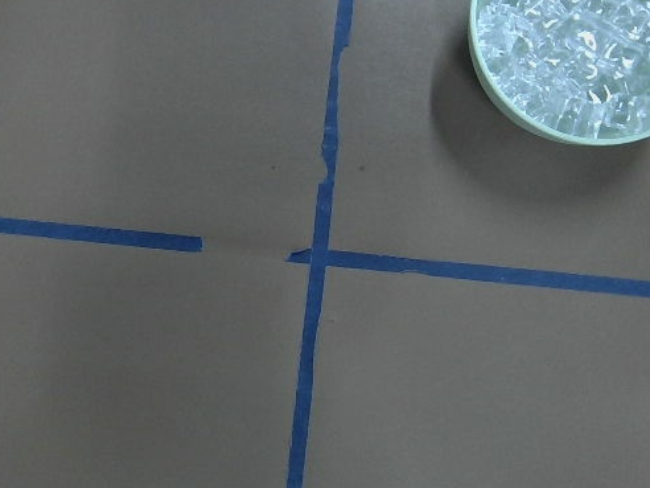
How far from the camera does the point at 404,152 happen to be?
1.239 ft

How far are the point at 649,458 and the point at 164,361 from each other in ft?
0.972

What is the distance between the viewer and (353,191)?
376 mm

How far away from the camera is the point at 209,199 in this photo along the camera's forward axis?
37.4 centimetres

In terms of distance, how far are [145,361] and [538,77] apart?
0.931ft

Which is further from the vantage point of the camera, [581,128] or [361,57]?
[361,57]

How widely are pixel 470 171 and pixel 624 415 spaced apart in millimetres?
173

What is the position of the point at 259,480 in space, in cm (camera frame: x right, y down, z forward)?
(-3.9, 14.2, 36.7)

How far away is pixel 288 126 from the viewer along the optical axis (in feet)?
1.237

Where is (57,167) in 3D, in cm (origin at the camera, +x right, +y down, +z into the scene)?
(-16.6, -4.8, 37.3)

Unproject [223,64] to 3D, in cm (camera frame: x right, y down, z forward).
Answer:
(-6.3, -11.2, 37.8)

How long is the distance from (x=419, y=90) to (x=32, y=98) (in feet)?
0.792

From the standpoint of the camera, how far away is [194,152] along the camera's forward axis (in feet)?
1.231

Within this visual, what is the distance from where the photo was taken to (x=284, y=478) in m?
0.368

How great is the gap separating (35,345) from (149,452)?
0.096 metres

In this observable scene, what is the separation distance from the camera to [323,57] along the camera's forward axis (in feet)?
1.245

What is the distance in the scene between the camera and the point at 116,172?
0.374 meters

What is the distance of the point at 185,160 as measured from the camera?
37.5 cm

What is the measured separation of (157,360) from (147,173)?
114 millimetres

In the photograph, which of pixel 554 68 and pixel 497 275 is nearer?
pixel 554 68
